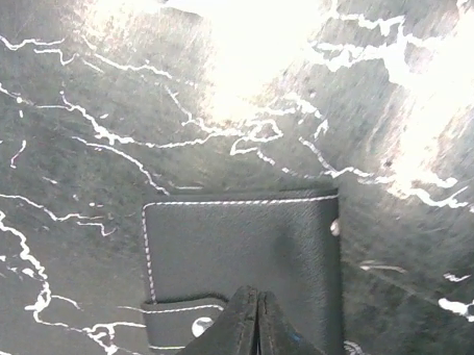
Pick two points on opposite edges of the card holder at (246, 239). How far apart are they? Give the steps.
Actual size ≈ 8.3 cm
Opposite edges: (145, 284), (340, 275)
Size in pixels = √((340 − 145)² + (284 − 275)²) = 195 px
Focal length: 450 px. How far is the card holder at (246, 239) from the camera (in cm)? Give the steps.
Distance from the camera = focal length × actual size / size in pixels = 450 × 8.3 / 195 = 19.2 cm
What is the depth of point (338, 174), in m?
0.180
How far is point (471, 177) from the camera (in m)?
0.176
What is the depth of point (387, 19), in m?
0.164
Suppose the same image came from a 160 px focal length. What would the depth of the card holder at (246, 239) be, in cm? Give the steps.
Distance from the camera = focal length × actual size / size in pixels = 160 × 8.3 / 195 = 6.8 cm
